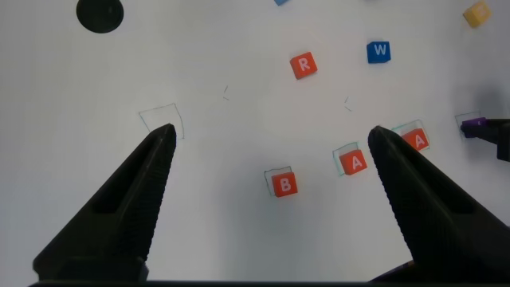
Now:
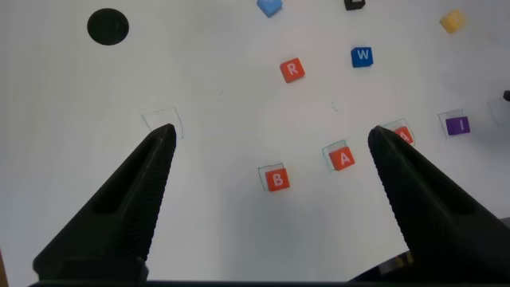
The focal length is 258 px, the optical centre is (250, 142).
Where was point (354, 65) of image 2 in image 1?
[369, 61]
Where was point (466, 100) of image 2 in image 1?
[485, 101]
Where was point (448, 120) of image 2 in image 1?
[464, 122]
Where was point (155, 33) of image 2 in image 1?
[154, 20]
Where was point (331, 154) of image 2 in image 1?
[341, 157]
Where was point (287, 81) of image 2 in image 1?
[297, 78]
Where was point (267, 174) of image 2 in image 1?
[274, 178]
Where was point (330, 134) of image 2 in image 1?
[341, 136]
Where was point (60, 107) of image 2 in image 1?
[48, 102]
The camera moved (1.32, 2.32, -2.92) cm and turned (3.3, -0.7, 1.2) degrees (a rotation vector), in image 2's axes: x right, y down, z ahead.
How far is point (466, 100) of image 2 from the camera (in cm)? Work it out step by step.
Same point in image 1: (485, 101)
Lens distortion: small
Without the rotation = (485, 101) rotated by (-3.3, 0.7, -1.2) degrees = (488, 111)
Shift in x = 488 - 466 = 22 px
Pixels from centre = 488 - 250 = 238 px
Depth = (focal length * move right - pixels from centre * move ahead) / shift = (258 * 1.32 - 238 * (-2.92)) / 22 = (340.56 - (-694.96)) / 22 = 1035.52 / 22 = 47.1 cm
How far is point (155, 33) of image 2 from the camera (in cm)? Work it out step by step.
Same point in image 1: (154, 20)
Lens distortion: small
Without the rotation = (154, 20) rotated by (-3.3, 0.7, -1.2) degrees = (158, 40)
Shift in y = 40 - 33 = 7 px, too small to triangulate
Depth by eye: about 39.3 cm
